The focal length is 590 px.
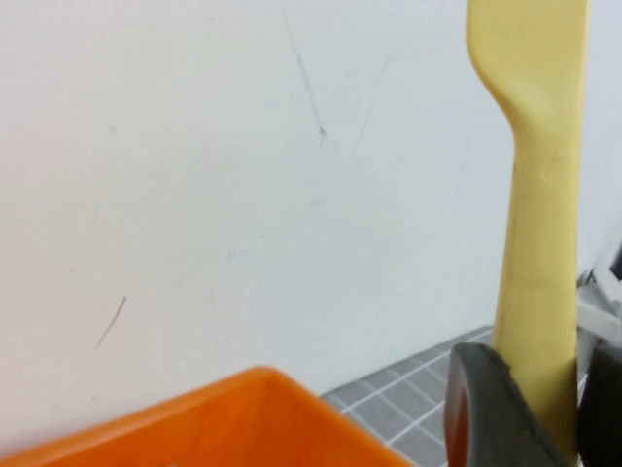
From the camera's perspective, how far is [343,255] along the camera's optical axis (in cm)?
42.3

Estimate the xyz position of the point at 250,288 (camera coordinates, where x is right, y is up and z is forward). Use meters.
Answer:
(-0.035, -0.029, 0.358)

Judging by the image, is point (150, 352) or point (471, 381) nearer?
point (471, 381)

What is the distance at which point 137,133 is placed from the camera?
0.816 ft

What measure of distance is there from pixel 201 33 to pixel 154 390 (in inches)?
7.70

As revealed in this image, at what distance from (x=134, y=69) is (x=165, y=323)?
0.14m

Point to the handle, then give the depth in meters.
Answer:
[535, 292], 0.110 meters

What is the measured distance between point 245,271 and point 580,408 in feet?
0.83

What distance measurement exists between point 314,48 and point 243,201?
88 millimetres

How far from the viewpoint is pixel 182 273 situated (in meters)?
0.31

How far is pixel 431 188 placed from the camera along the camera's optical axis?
0.47 meters

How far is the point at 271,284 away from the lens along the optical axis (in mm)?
373

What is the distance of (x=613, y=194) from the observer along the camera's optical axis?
2.907ft

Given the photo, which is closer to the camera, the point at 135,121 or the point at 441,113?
the point at 135,121

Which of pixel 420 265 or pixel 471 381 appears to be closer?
pixel 471 381

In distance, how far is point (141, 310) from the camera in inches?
11.74

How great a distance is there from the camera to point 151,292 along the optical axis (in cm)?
29.7

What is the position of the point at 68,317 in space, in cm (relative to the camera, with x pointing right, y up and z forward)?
(-10.7, -3.4, 26.6)
